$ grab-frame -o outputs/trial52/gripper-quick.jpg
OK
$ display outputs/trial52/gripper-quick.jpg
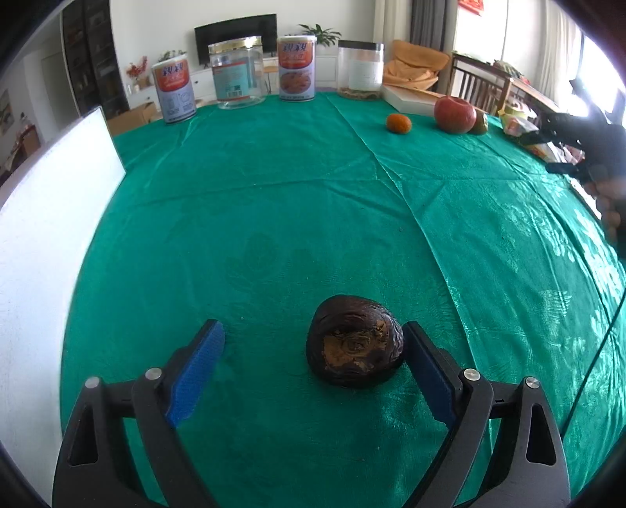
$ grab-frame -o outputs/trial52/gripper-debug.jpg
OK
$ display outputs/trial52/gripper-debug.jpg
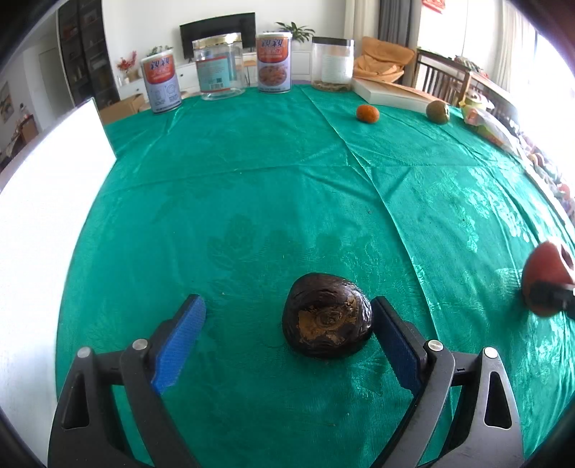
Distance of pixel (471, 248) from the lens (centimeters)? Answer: 13.5
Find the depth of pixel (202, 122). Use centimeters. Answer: 26.3
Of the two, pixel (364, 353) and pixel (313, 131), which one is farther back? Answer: pixel (313, 131)
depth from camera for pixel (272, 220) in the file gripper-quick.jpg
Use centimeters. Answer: 16.3
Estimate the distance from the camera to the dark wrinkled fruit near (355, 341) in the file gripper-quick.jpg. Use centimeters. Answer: 8.9
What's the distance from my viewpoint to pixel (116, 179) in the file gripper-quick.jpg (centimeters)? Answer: 20.3
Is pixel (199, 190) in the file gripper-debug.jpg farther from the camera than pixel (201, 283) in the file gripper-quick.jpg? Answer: Yes.
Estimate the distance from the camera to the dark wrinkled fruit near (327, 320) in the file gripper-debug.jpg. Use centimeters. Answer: 8.8
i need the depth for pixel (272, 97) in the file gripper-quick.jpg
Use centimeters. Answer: 36.3
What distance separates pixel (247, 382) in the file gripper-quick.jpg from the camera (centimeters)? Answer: 10.0
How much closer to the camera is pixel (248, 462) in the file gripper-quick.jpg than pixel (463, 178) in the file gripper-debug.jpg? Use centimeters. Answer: 11.9
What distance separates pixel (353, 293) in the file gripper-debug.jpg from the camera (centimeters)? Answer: 9.2
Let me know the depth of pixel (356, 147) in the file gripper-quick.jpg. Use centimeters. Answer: 22.9
